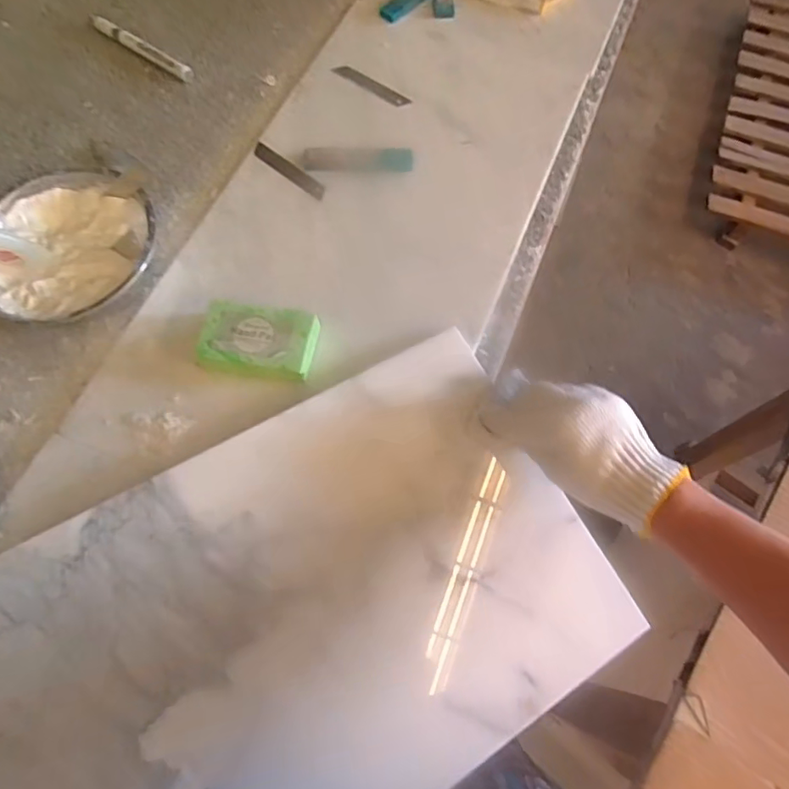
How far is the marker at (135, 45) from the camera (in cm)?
61.8
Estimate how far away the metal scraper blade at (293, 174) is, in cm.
55.8
